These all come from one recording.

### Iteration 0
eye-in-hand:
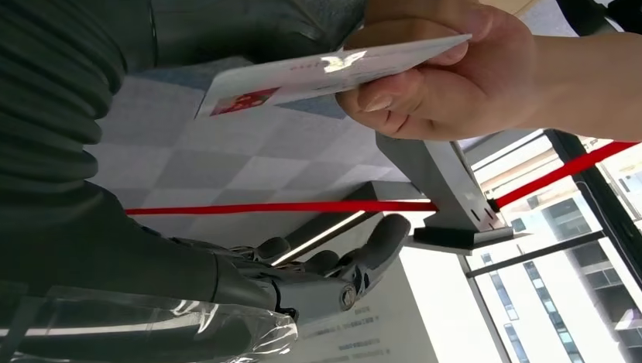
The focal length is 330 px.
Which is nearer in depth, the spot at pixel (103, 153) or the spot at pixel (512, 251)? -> The spot at pixel (103, 153) is in front.
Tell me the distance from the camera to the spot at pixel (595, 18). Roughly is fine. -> It's about 0.7 m away.
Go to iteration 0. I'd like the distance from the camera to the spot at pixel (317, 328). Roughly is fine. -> About 4.0 m.

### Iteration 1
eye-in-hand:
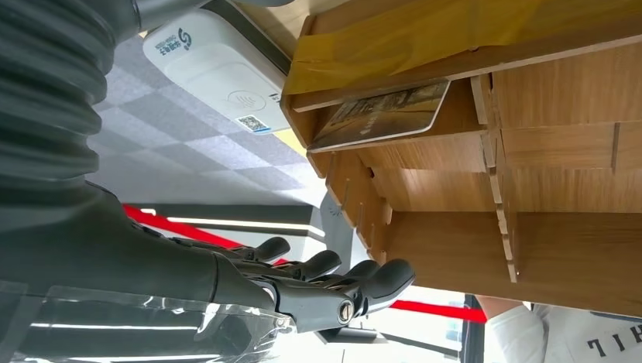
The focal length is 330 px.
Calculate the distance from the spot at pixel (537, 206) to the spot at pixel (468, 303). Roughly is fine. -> 3.6 m
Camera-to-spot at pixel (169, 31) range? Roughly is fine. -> Maybe 0.2 m.

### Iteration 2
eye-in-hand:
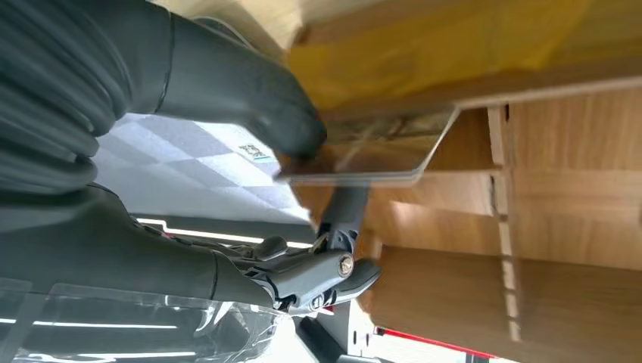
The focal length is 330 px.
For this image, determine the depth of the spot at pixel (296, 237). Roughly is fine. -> About 3.7 m from the camera.

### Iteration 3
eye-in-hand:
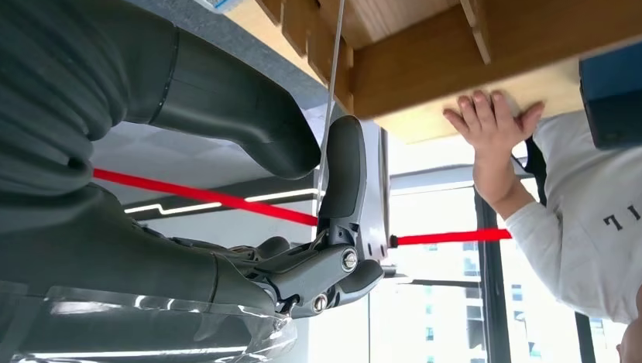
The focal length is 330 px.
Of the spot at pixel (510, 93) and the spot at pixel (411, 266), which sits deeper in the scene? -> The spot at pixel (411, 266) is further away.
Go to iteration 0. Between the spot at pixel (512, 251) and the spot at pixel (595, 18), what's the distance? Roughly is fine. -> roughly 3.2 m
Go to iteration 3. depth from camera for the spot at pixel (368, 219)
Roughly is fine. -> Depth: 1.4 m.
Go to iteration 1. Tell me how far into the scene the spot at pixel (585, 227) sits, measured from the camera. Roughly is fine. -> Its depth is about 0.2 m.
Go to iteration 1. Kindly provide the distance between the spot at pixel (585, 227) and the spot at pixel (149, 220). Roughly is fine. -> Close to 0.8 m.
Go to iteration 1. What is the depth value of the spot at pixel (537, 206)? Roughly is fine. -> Roughly 0.2 m from the viewpoint.
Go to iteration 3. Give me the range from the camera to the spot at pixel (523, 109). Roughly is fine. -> Maybe 0.5 m.
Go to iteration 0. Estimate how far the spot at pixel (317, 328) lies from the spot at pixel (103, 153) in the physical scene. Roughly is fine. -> Approximately 3.1 m.
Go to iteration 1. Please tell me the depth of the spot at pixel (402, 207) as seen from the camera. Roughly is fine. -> Close to 0.3 m.
